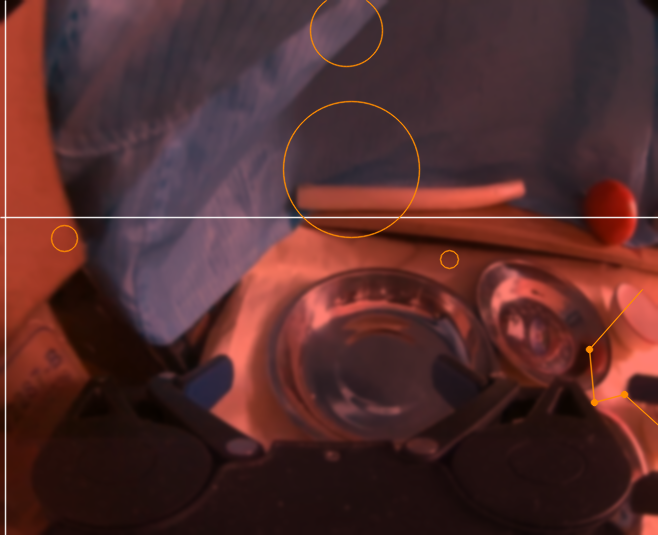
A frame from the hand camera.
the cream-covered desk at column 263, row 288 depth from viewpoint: 259 mm.
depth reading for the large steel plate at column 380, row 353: 226 mm.
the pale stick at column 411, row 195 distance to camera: 248 mm.
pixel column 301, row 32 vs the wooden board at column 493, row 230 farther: The wooden board at column 493, row 230.
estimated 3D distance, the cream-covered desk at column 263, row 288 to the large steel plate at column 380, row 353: 112 mm.
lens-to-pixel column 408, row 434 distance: 177 mm.
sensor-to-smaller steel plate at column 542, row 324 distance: 245 mm.
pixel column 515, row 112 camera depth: 224 mm.
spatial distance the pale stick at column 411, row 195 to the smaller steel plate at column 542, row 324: 178 mm.
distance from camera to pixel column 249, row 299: 241 mm.
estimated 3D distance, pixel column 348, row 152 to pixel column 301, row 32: 144 mm.
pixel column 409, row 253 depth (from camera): 304 mm.
